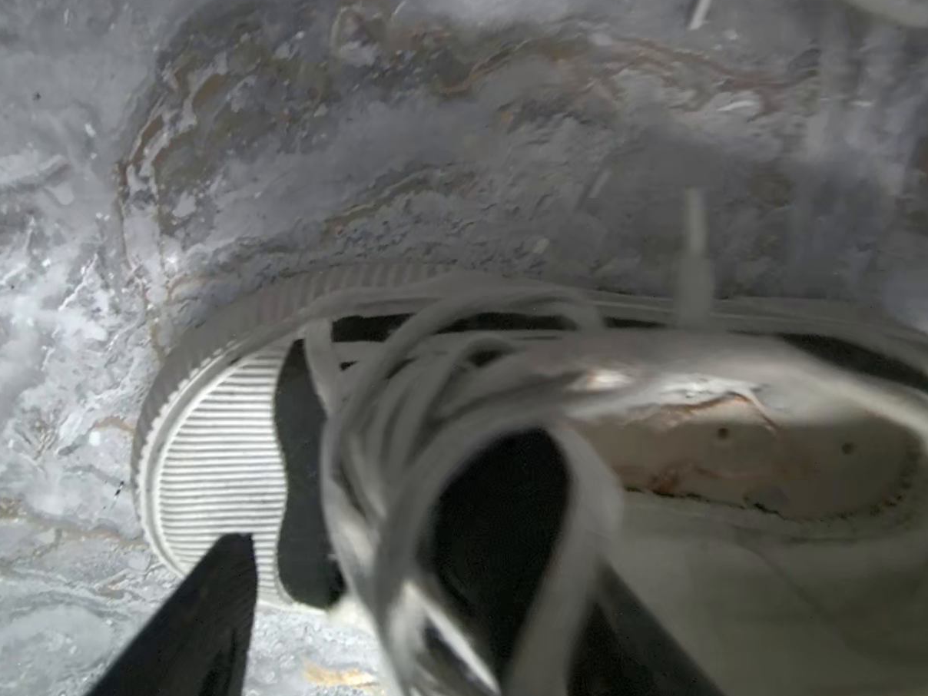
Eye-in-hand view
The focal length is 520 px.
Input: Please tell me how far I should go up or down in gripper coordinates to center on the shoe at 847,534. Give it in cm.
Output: down 3.9 centimeters
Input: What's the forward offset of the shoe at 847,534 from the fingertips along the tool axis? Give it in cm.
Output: 3.7 centimeters
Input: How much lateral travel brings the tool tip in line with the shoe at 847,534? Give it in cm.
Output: right 12.6 centimeters
